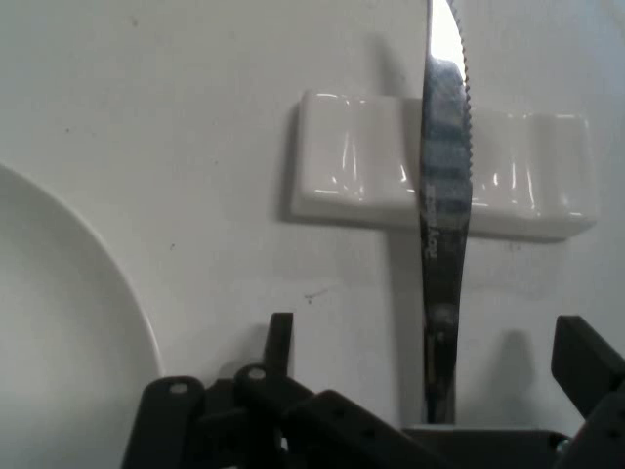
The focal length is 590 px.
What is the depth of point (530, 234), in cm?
21.2
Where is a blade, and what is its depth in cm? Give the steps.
Location: (445, 190)
Edge pixels: (420, 211), (470, 211)
Apparent size = 470 - 420 = 50 px
Real size ≈ 1.6 cm
Distance = focal length * real size / apparent size = 590 * 1.6 / 50 = 18.9 cm
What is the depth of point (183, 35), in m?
0.217
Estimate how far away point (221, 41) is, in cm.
21.8
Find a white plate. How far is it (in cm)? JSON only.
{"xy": [79, 361], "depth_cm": 18.4}
